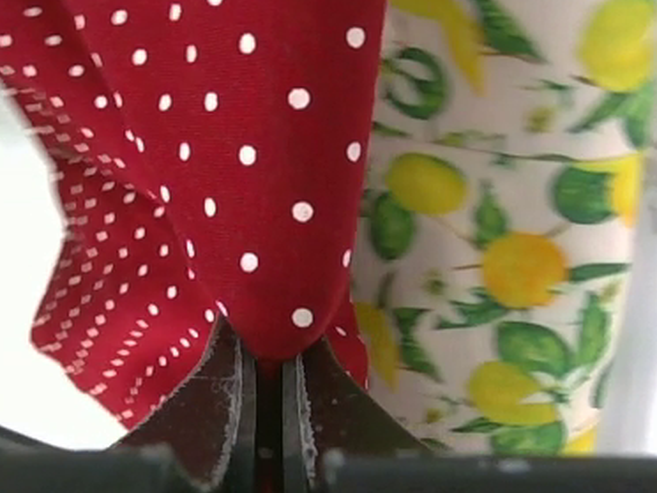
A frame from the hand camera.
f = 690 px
Point [375, 320] sits 0.22 m from the camera.
As for point [76, 251] and point [562, 410], the farther away is point [76, 251].
Along the camera's viewing axis, point [497, 174] is 0.18 m out.
Comparing point [225, 205] and point [569, 359], the smaller distance from the camera belongs to point [225, 205].
The range from the camera to point [251, 52] is 0.11 m.
Point [251, 52] and point [375, 320] sit about 0.12 m from each other.
